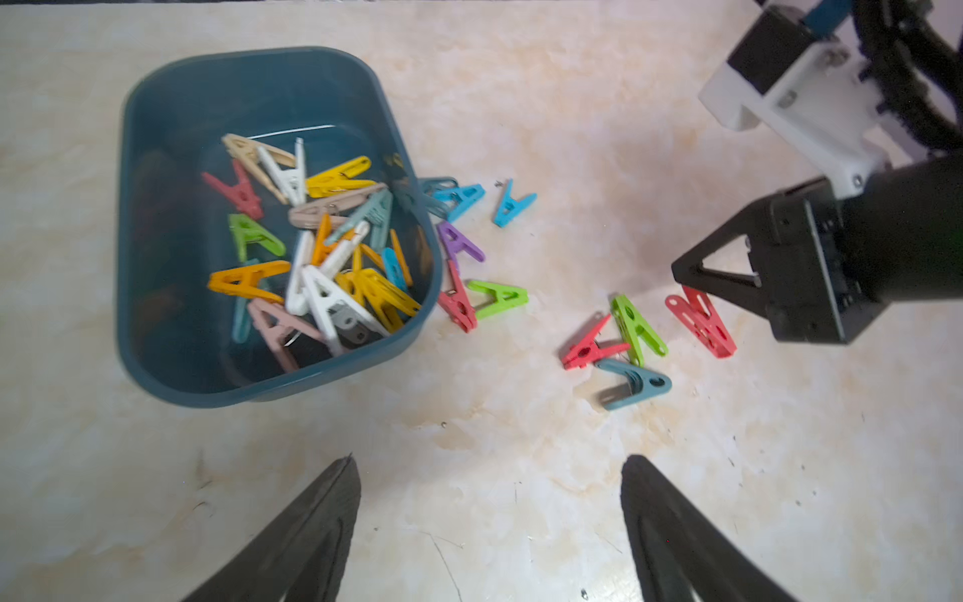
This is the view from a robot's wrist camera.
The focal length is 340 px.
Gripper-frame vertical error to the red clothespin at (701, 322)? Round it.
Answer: Down by 2 inches.
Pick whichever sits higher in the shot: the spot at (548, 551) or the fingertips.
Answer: The fingertips.
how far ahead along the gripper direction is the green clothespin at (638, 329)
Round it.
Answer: Approximately 7 inches.
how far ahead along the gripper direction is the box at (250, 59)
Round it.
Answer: Approximately 10 inches.
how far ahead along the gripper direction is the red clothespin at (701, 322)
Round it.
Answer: Approximately 7 inches.
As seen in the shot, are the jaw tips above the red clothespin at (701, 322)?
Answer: No.
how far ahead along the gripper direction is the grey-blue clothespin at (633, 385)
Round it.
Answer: Approximately 5 inches.
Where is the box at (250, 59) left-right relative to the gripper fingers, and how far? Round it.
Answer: Left by 7 inches.
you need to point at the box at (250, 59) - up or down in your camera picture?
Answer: Up.
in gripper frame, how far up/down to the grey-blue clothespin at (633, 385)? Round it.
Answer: Down by 3 inches.
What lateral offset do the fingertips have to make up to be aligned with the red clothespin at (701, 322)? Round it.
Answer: Right by 7 inches.
